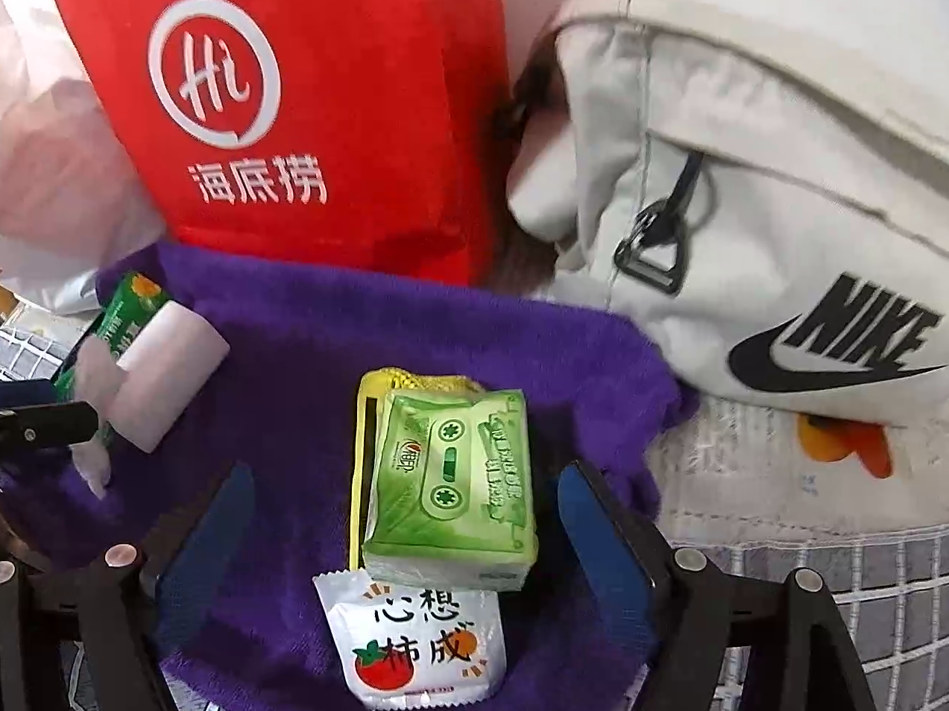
The green pack at pixel <452, 484> is approximately 52 mm in width.
Along the camera's viewing axis, the green pack at pixel <452, 484> is 143 mm out.
